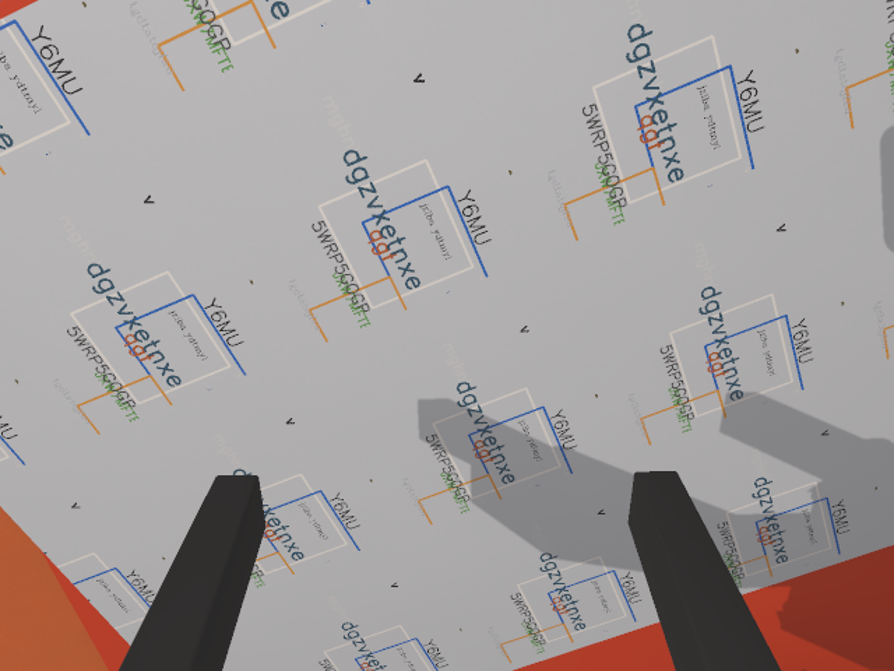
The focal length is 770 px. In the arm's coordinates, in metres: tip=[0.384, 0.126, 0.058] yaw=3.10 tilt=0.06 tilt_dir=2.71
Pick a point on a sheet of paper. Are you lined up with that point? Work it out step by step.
Sheet of paper: pixel (444, 304)
Spot straight below the gripper: (432, 345)
Gap right in the picture ≈ 0.003 m
Gap up in the picture ≈ 0.011 m
Picture right, in the arm's axes = (cos(yaw), sin(yaw)) = (cos(3.10), sin(3.10)) = (-0.999, 0.042)
Picture up, in the arm's axes = (-sin(yaw), cos(yaw)) = (-0.042, -0.999)
Move = gap right × picture right + gap up × picture up = 0.003 × (-0.999, 0.042) + 0.011 × (-0.042, -0.999) = (-0.003, -0.011) m
New position = tip + move = (0.384, 0.126) + (-0.003, -0.011) = (0.381, 0.115) m
Length of the move = √((-0.003)² + (-0.011)²) = 0.011 m
Lined up (within 0.02 m)? 0.011 < 0.02, so yes
